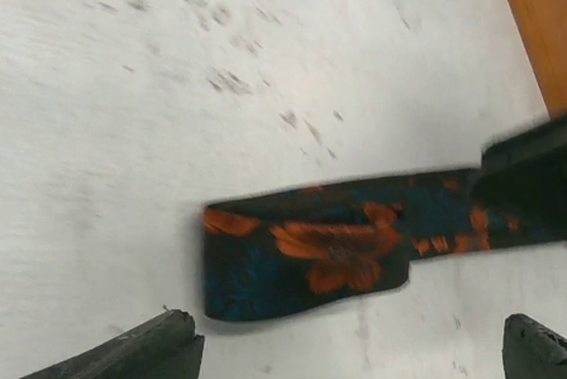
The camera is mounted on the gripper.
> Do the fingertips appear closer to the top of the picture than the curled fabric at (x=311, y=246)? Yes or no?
no
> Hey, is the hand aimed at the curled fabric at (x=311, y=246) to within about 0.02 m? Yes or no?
no
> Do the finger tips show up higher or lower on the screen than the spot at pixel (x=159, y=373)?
higher
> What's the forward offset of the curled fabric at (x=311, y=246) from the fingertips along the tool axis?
5.4 cm
